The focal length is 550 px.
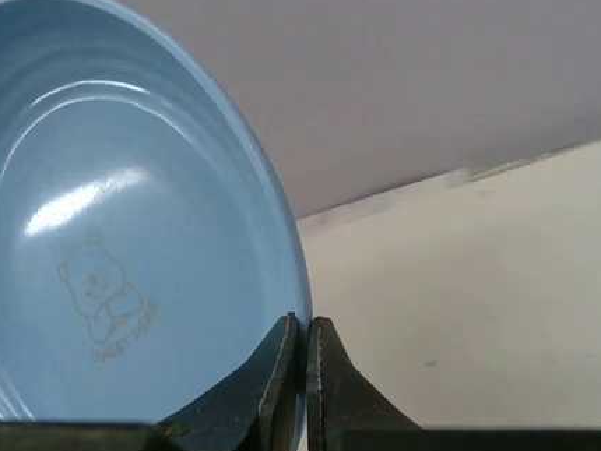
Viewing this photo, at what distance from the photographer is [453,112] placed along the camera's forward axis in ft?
1.998

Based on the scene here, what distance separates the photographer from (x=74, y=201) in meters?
0.199

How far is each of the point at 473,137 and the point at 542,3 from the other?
6.62 inches

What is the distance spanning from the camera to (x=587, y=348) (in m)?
0.444

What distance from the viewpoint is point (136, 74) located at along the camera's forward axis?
0.184m

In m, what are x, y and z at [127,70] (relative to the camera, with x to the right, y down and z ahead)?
(-0.056, -0.050, 0.184)

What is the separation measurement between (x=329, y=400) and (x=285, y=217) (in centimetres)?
7.6

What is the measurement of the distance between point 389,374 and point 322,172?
0.284m

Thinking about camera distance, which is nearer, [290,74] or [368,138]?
[290,74]

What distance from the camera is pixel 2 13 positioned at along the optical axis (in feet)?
0.593

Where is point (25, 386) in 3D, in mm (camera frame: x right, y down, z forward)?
(-106, 62, 211)

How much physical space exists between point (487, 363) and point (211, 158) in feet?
1.325

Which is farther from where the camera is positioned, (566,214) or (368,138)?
(368,138)

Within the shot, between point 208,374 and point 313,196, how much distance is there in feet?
1.933

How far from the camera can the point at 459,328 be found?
1.742 ft

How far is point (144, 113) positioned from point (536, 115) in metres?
0.518

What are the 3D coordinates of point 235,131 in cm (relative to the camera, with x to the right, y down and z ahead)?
(-1.8, -2.7, 16.1)

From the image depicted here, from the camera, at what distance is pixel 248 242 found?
6.65 inches

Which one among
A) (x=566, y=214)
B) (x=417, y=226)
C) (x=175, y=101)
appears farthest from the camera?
(x=417, y=226)

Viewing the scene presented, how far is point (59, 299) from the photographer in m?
0.203

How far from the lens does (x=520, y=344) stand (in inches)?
19.02

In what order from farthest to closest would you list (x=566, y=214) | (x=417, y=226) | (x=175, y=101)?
1. (x=417, y=226)
2. (x=566, y=214)
3. (x=175, y=101)

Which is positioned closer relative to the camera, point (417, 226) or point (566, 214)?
point (566, 214)
